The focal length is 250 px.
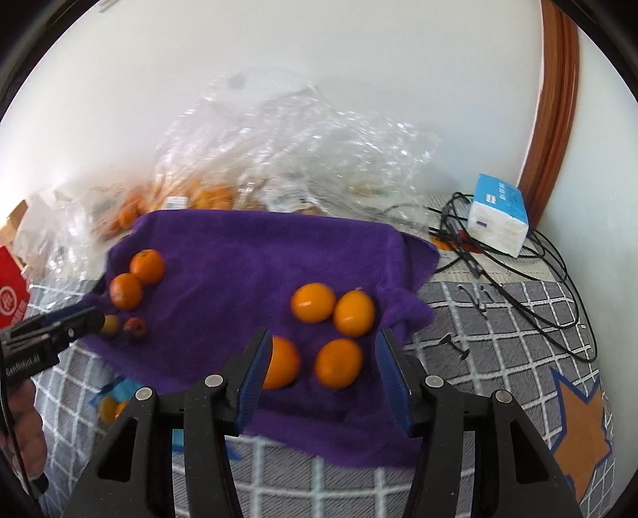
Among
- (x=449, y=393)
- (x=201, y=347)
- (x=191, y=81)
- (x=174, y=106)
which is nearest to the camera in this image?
(x=449, y=393)

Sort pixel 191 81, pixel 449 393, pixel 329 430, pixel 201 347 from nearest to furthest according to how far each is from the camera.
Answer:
1. pixel 449 393
2. pixel 329 430
3. pixel 201 347
4. pixel 191 81

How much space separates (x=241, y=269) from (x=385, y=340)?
19.0 cm

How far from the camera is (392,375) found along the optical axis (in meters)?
0.085

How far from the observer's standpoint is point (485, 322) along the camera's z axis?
0.661 feet

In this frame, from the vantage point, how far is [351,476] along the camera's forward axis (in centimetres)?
12.4

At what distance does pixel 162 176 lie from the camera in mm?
315

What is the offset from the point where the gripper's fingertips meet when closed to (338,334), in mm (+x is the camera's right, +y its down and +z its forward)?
(11, 14, 66)

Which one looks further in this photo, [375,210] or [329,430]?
[375,210]

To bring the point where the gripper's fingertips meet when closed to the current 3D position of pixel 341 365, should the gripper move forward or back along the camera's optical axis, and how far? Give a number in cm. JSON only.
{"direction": "forward", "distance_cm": 2.7}

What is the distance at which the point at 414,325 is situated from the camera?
0.558ft

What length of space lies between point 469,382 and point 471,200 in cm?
34.2

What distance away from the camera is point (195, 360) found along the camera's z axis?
179 mm

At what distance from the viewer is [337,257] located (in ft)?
0.837

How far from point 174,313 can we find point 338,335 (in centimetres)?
16.0

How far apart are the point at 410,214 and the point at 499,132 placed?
26.5 centimetres

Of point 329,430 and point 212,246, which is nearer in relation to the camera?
point 329,430

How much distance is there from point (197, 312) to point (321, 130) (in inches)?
10.16

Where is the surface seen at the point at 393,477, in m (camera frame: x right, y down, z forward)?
(0.048, 0.141, 0.120)

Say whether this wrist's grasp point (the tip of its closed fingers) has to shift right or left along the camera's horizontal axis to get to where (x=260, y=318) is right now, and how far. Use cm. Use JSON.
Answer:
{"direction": "left", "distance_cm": 5.6}

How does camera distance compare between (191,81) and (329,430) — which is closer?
(329,430)

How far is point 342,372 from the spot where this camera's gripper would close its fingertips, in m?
0.043

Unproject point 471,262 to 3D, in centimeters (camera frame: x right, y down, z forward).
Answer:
(17.4, -1.0, 25.2)

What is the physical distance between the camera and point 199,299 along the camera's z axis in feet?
0.723

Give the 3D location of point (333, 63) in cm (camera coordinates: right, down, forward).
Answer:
(1.4, -29.9, 25.8)

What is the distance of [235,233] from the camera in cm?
27.5
